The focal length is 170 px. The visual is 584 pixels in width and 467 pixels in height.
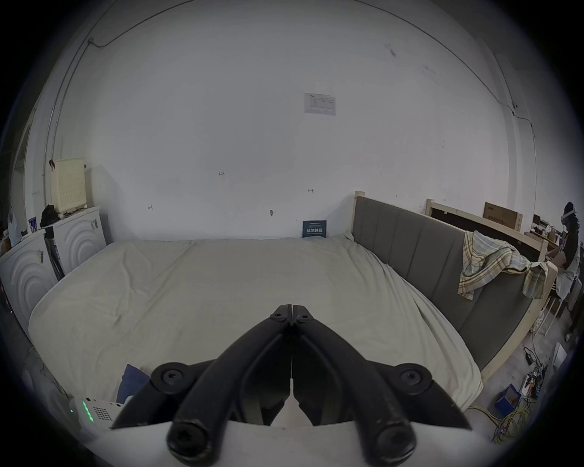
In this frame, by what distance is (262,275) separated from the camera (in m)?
0.732

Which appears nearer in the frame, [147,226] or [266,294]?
[266,294]

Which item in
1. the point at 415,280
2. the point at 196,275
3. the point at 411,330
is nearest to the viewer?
the point at 411,330

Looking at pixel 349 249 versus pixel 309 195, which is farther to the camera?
pixel 309 195

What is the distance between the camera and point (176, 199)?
1.072 meters

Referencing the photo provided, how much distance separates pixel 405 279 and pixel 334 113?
44.76 inches

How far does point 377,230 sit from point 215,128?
3.942 ft

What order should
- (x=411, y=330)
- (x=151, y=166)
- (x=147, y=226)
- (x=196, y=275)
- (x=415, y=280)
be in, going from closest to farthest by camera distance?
(x=411, y=330)
(x=415, y=280)
(x=196, y=275)
(x=151, y=166)
(x=147, y=226)

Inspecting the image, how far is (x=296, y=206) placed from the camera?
3.925ft

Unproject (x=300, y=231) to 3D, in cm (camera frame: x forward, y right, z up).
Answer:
(125.3, 5.8, 1.7)

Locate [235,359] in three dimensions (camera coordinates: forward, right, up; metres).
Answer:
(0.056, -0.023, -0.051)

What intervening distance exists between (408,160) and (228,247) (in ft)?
5.129

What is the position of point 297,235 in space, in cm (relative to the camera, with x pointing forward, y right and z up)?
(126.0, 4.3, -1.0)

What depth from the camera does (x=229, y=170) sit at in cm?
106.5

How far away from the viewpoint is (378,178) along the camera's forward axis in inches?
47.03

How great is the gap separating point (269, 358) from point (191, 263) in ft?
2.939

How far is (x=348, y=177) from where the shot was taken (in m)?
1.169

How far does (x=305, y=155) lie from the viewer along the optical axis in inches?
43.04

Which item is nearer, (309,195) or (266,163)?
(266,163)

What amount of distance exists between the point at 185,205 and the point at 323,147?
3.498 ft

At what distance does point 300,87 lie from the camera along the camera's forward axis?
927 mm

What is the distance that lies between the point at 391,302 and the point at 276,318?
0.588 metres

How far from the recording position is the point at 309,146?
1.076 metres
